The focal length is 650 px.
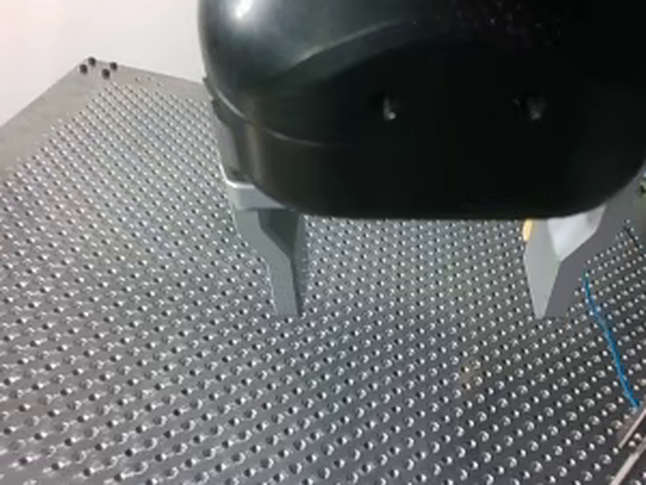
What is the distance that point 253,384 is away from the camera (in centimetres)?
51.1

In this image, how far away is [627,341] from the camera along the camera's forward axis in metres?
0.629

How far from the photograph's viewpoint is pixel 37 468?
42.8 centimetres

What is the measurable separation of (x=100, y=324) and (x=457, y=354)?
0.993 ft

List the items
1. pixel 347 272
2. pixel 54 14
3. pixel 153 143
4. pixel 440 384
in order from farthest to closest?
pixel 54 14, pixel 153 143, pixel 347 272, pixel 440 384

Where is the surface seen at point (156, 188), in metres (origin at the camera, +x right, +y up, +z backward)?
(-0.177, 0.057, -0.718)

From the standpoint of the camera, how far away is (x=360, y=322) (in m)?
0.591

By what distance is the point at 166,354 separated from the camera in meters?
0.524

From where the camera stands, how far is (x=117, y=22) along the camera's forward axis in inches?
55.67

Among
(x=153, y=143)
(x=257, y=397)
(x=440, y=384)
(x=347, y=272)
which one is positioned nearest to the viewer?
(x=257, y=397)

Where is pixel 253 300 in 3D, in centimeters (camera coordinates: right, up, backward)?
(-6.3, -5.2, -59.3)

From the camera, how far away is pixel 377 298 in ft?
2.050

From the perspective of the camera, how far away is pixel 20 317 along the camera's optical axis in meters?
0.534

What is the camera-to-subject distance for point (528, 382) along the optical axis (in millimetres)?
561

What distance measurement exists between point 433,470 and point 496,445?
60 mm

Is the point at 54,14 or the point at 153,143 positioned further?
the point at 54,14

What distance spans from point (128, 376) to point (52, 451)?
0.256 ft

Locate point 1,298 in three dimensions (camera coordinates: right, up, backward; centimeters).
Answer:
(-25.8, -4.5, -54.8)

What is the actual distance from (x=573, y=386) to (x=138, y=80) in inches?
27.35

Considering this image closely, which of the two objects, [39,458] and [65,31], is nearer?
[39,458]

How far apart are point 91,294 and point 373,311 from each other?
245 millimetres

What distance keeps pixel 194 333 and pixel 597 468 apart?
0.340m
